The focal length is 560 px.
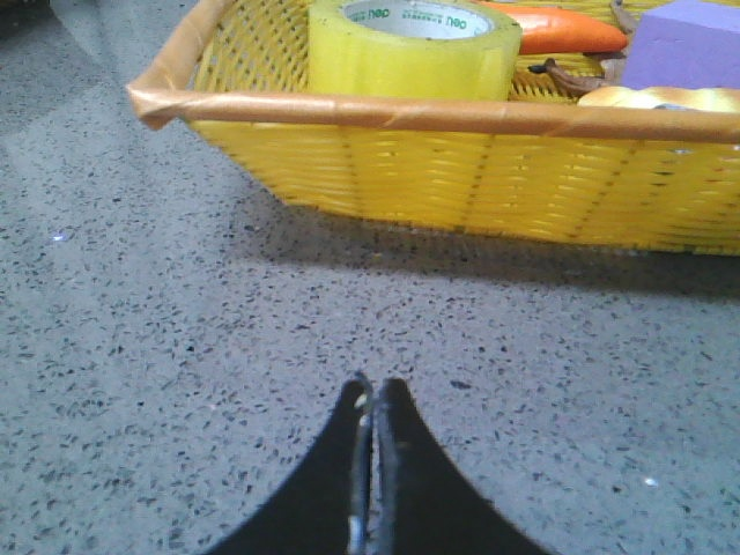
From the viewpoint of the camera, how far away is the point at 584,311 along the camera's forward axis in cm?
20.9

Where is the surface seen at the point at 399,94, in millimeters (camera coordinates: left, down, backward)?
(-12, -81, -267)

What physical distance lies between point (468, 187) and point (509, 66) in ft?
0.390

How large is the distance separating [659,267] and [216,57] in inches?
7.98

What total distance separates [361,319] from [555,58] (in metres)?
0.251

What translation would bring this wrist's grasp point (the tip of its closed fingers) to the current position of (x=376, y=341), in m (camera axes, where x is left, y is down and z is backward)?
(0.000, -0.006, -0.073)

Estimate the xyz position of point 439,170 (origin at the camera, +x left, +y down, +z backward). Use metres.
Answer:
(-0.022, -0.032, -0.191)

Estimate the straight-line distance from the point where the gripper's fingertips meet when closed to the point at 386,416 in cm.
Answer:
2.3

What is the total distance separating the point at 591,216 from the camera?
0.686ft

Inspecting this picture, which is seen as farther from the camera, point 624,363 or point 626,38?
point 626,38

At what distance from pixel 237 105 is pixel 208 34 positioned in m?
0.092

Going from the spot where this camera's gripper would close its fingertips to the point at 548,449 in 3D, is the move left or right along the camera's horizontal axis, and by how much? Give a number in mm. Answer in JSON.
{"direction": "right", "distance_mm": 49}

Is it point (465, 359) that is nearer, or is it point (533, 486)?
point (533, 486)

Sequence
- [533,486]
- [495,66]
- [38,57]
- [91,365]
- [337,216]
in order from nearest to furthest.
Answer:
[533,486] < [91,365] < [337,216] < [495,66] < [38,57]

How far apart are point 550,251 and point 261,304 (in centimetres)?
12.1

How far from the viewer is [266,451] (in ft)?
0.508

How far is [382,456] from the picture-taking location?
0.090 m

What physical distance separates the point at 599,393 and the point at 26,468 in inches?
6.44

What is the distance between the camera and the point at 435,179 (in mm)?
197

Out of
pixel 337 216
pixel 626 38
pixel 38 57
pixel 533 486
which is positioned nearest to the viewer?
pixel 533 486

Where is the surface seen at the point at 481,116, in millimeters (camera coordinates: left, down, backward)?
(-31, -44, -166)

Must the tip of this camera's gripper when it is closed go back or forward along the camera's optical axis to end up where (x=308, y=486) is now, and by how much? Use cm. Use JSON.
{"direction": "back", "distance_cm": 4.1}

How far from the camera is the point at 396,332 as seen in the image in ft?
0.636

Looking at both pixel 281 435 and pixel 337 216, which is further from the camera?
pixel 337 216

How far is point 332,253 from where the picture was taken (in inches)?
8.89

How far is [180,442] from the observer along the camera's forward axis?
15.5 cm

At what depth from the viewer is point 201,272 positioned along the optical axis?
21.1 cm
